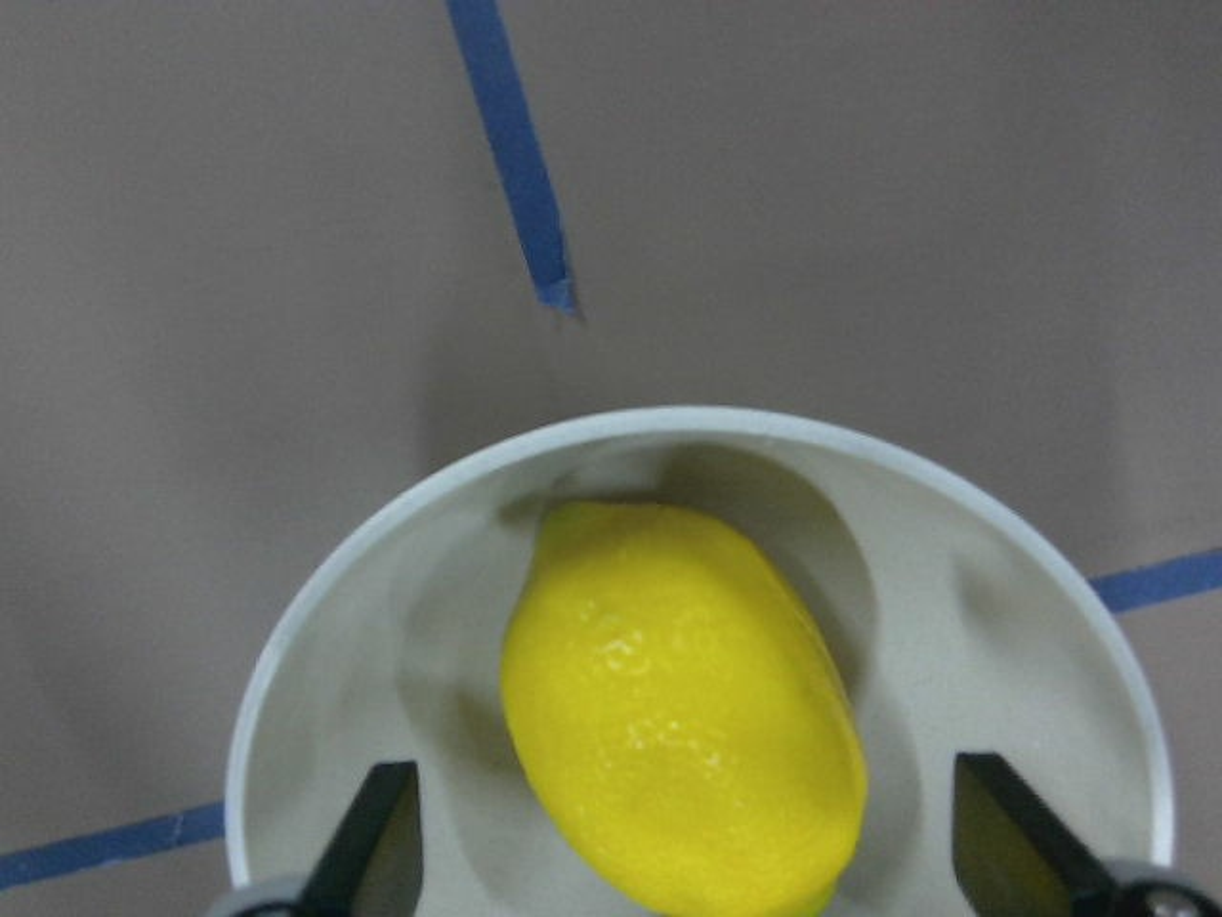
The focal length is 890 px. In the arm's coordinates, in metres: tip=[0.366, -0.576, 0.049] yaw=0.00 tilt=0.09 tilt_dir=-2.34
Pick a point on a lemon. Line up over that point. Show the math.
Lemon: pixel (680, 707)
Spot straight below the gripper: (680, 778)
Error right in the image ≈ 0.000 m
Error up in the image ≈ 0.019 m
Image right, in the arm's axes = (cos(yaw), sin(yaw)) = (cos(0.00), sin(0.00)) = (1.000, 0.000)
Image up, in the arm's axes = (-sin(yaw), cos(yaw)) = (0.000, 1.000)
Move = error right * image right + error up * image up = 0.000 * (1.000, 0.000) + 0.019 * (0.000, 1.000) = (0.000, 0.019) m
Goal = tip + move = (0.366, -0.576) + (0.000, 0.019) = (0.366, -0.557) m
Distance to move = sqrt(0.000^2 + 0.019^2) = 0.019 m
Already lined up (within 0.02 m)? 0.019 < 0.02, so yes
